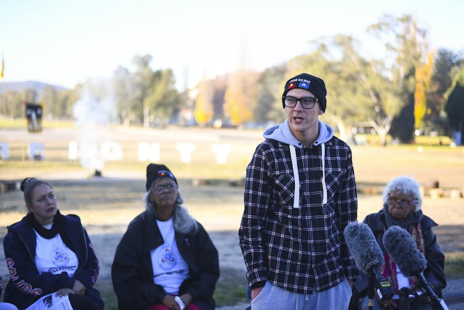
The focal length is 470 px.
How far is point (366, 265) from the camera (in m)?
2.285
